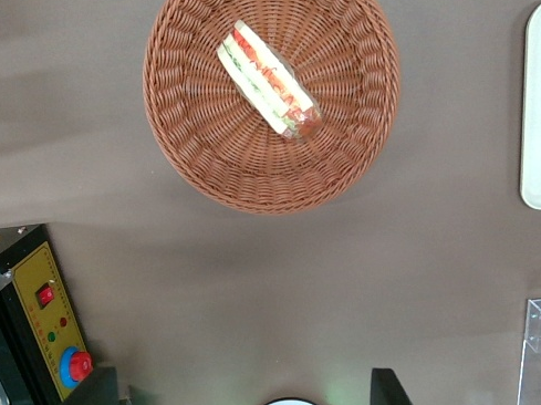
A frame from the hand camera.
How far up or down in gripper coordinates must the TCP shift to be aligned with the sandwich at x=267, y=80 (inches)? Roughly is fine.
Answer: 7 inches up
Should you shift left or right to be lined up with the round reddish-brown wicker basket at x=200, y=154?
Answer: left
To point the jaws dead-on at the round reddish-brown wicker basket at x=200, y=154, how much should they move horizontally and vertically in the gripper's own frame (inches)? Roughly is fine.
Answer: 3 inches left; 4 inches up
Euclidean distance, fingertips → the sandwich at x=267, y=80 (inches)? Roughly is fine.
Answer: 14 inches
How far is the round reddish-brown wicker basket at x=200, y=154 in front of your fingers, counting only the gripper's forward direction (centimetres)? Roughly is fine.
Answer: 41 centimetres
